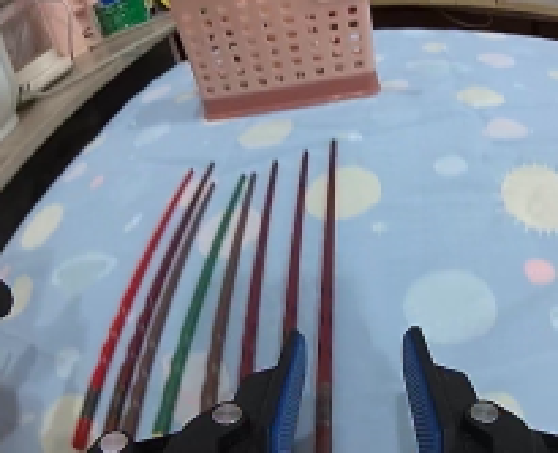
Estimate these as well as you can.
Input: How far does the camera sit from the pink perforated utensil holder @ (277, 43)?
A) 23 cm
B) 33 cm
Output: B)
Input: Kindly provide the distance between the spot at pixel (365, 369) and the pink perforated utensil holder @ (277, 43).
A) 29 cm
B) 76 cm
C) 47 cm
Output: A)
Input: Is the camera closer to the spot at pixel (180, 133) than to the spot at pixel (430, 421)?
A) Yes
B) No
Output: B)
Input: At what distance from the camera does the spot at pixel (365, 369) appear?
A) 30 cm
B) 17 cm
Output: B)
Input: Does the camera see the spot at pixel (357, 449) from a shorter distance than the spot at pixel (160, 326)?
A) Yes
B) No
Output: A)
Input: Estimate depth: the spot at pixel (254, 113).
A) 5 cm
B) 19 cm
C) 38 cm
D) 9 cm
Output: C)
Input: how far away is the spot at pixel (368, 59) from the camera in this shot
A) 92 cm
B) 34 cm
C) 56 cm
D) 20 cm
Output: B)
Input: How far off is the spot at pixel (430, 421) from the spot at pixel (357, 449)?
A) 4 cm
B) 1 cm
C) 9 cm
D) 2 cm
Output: C)
